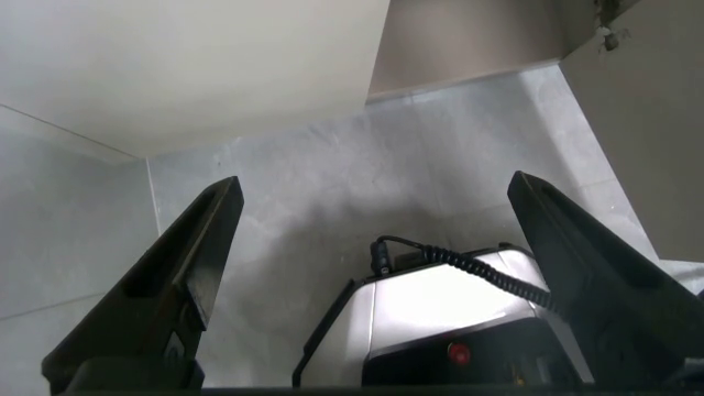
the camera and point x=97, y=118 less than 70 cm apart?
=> yep
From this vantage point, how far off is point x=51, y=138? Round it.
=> 44 cm
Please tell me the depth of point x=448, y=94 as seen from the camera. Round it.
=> 76 cm
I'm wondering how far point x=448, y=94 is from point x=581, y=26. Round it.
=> 25 cm
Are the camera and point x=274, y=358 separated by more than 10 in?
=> yep
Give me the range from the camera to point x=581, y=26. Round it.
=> 60 cm
